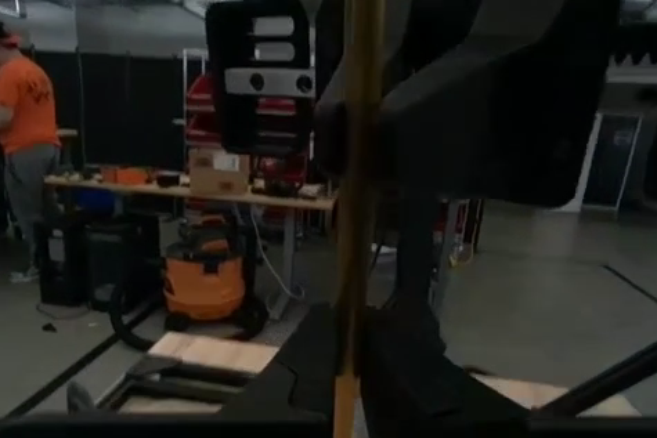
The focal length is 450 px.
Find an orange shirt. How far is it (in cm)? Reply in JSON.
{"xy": [22, 84], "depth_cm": 252.8}
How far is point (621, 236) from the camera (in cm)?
527.2
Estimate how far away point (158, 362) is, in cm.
66.3
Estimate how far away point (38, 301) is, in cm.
283.5
